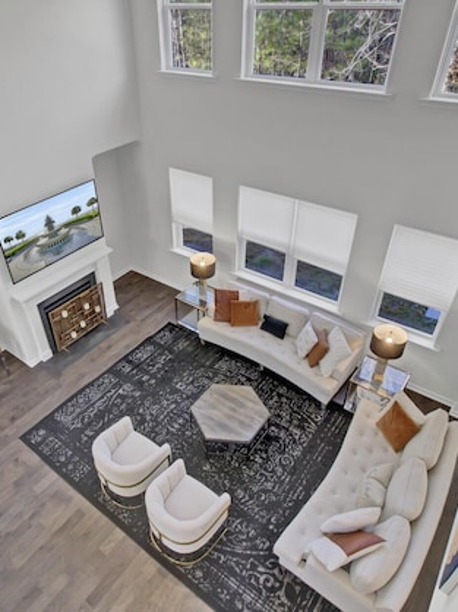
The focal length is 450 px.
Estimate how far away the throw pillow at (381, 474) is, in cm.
449.6
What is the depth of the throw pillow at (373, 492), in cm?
430.1
